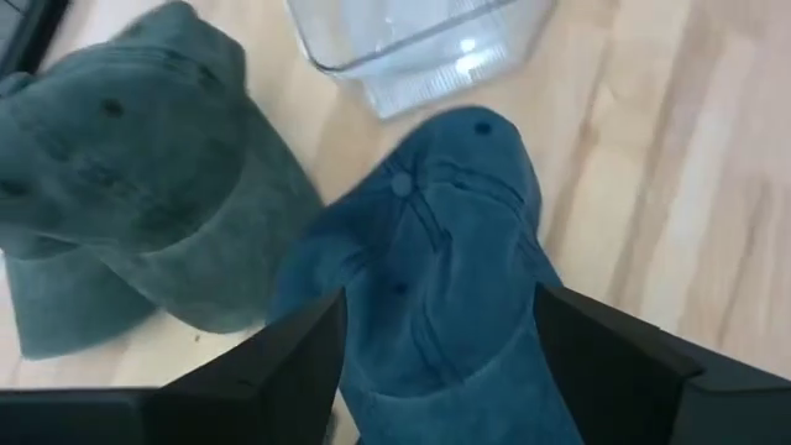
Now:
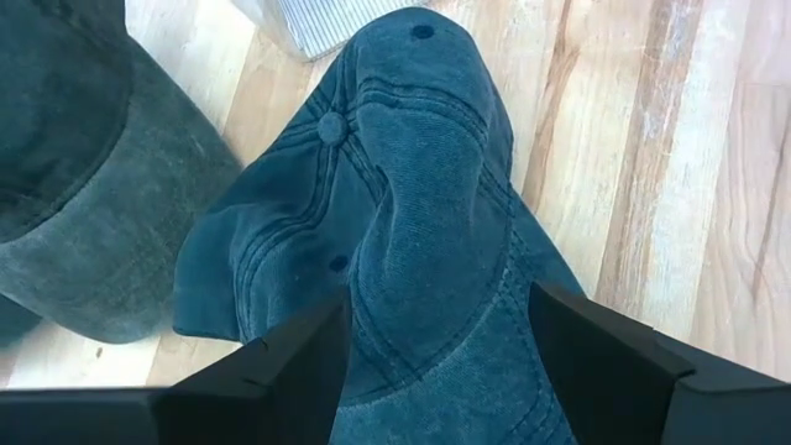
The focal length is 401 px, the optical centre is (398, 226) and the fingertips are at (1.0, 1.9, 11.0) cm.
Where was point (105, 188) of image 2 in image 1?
[228, 216]
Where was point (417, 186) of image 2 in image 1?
[473, 247]
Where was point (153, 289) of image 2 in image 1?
[254, 293]
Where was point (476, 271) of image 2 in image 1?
[510, 308]
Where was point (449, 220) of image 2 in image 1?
[493, 271]
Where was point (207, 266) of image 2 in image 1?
[300, 281]
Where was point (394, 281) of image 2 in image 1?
[452, 312]
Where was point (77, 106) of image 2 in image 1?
[218, 159]
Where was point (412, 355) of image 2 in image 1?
[459, 365]
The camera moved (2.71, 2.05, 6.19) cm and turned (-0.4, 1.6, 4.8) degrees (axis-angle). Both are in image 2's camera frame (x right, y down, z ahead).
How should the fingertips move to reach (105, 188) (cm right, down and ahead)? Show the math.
Same point in image 1: (228, 216)
Lens distortion: small
Without the rotation = (228, 216) rotated by (0.4, -1.6, -4.8) degrees = (214, 228)
Parallax in x = 214 - 105 = 109 px
Pixels from centre = 214 - 398 = -184 px
Depth = (focal length · move right - pixels from centre · move ahead) / parallax = (401 · 2.71 - (-184) · 6.19) / 109 = (1086.71 - (-1138.96)) / 109 = 2225.67 / 109 = 20.4 cm
Right of the camera ≈ -15.1 cm
Down from the camera ≈ -2.0 cm
From the fingertips = (right, down, depth) - fingertips = (-15.1, -2.0, 20.4) - (1.0, 1.9, 11.0) = (-16.1, -3.9, 9.4) cm
Would closing now pinch that exact spot? no
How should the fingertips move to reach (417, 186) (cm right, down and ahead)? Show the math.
Same point in image 1: (473, 247)
Lens distortion: small
Without the rotation = (473, 247) rotated by (0.4, -1.6, -4.8) degrees = (463, 238)
Parallax in y = 238 - 186 = 52 px
Pixels from centre = 238 - 226 = 12 px
Depth = (focal length · move down - pixels from centre · move ahead) / parallax = (401 · 2.05 - 12 · 6.19) / 52 = (822.05 - 74.28) / 52 = 747.77 / 52 = 14.4 cm
Right of the camera = (x - centre x) · depth / focal length = (417 - 398) · 14.4 / 401 = 0.7 cm
Down from the camera = (y - centre y) · depth / focal length = (186 - 226) · 14.4 / 401 = -1.4 cm
From the fingertips = (right, down, depth) - fingertips = (0.7, -1.4, 14.4) - (1.0, 1.9, 11.0) = (-0.3, -3.3, 3.4) cm
Would closing now pinch that exact spot? no
